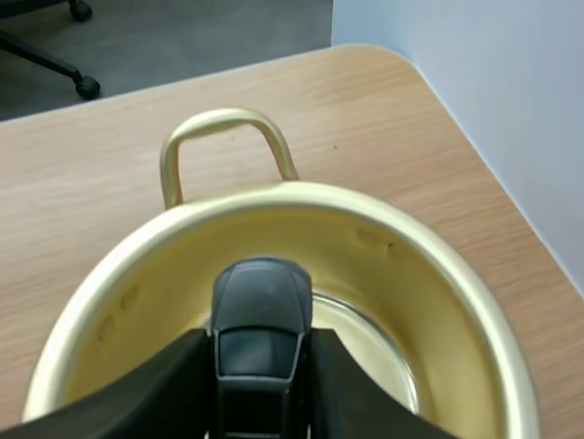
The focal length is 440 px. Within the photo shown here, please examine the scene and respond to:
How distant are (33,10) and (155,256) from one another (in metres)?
1.624

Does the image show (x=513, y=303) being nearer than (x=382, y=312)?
No

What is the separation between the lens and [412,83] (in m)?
0.322

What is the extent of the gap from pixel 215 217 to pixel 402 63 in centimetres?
22.7

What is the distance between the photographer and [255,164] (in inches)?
11.18

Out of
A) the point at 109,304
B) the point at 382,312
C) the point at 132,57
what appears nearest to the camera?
the point at 109,304

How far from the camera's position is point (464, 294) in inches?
6.19

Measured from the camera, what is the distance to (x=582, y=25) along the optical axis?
7.23 inches

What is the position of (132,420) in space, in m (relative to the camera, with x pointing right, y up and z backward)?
(-0.024, -0.031, -0.067)

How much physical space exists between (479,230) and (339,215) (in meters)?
0.123

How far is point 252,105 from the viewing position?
31.2 cm

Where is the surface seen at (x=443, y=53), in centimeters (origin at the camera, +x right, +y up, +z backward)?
(10.0, 10.9, -28.5)

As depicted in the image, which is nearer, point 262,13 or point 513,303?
point 513,303

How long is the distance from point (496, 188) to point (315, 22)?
1369mm

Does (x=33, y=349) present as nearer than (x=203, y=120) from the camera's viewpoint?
No

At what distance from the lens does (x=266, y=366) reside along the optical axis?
10.2 centimetres

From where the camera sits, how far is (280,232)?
7.59 inches

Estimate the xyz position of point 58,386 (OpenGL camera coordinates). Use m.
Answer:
(-0.077, -0.055, -0.145)

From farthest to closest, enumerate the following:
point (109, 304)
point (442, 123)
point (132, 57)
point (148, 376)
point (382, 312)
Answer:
point (132, 57) → point (442, 123) → point (382, 312) → point (109, 304) → point (148, 376)

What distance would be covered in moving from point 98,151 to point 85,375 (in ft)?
0.570

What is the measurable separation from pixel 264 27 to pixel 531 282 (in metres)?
1.417

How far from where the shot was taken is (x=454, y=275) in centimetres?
16.1

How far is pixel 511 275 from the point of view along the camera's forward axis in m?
0.244
